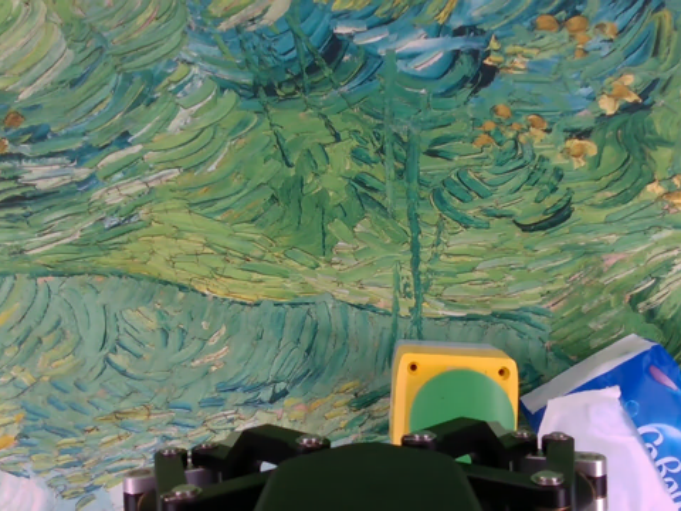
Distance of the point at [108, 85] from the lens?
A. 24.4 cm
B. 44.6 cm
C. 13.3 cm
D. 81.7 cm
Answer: B
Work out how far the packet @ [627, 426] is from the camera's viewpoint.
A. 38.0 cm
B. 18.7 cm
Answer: A
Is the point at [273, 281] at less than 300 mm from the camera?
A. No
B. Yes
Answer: A
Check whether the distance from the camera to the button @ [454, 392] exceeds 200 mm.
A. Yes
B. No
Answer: A
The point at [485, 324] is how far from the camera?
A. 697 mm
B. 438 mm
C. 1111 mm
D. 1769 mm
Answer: B
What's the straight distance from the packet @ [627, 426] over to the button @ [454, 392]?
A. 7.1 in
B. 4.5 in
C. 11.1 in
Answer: B
